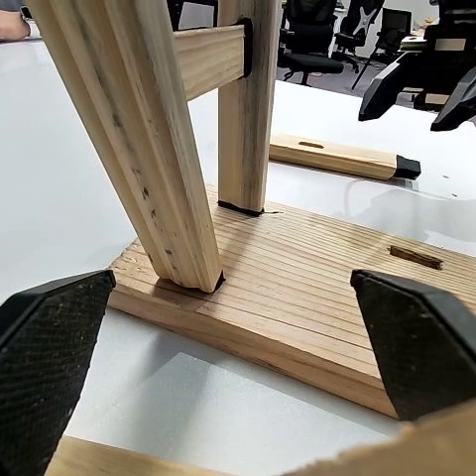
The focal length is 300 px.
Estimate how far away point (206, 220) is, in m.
0.143
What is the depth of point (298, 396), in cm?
16.0
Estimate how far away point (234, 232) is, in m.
0.219
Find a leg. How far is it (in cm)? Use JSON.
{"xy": [246, 99], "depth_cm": 19.5}
